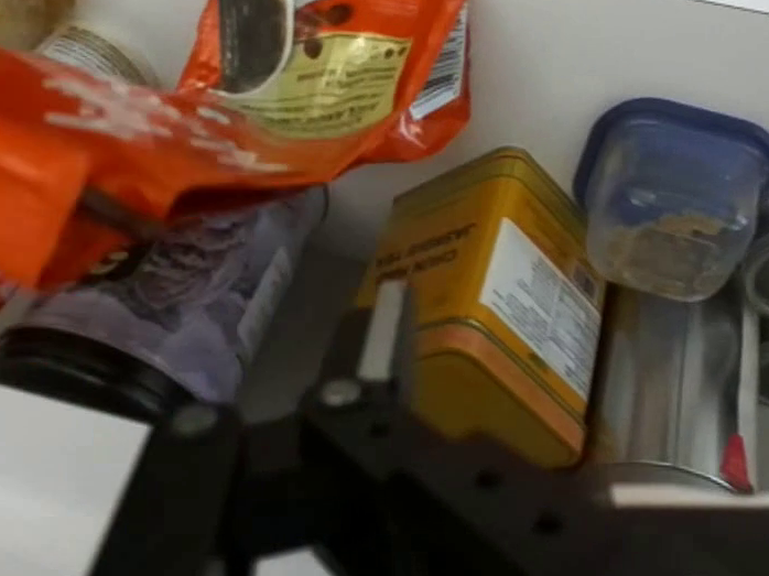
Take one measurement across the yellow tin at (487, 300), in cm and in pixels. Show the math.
Physical span ~ 14.1 cm
Endpoints: (427, 181), (569, 464)
Apparent span = sqrt((569 - 427)**2 + (464 - 181)**2) = 317 px
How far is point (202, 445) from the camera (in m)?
0.102
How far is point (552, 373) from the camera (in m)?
0.309
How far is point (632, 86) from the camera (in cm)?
31.7
